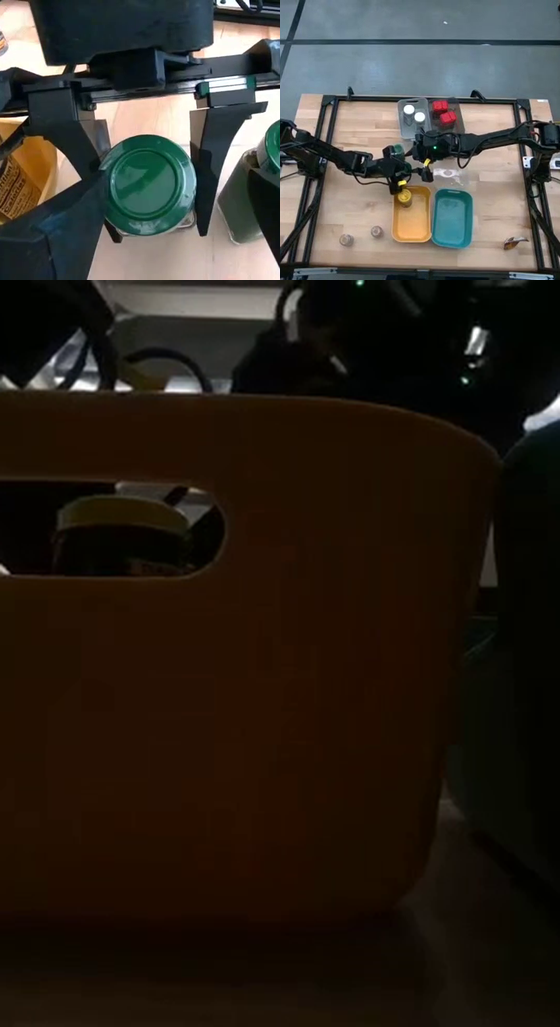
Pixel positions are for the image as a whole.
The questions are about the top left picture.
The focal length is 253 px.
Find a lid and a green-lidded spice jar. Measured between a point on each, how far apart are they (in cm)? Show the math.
Lid: pixel (113, 194), depth ≈ 11.6 cm
Green-lidded spice jar: pixel (148, 182), depth ≈ 12.0 cm
Difference in the image plane ≈ 1.7 cm
Depth difference = 12.0 - 11.6 = 0.4 cm
Total distance = sqrt(difference in the image plane^2 + depth difference^2) = sqrt(1.7^2 + 0.4^2) = 1.7 cm
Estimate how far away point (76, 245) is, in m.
0.074
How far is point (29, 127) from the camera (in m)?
0.126
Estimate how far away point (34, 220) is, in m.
0.063
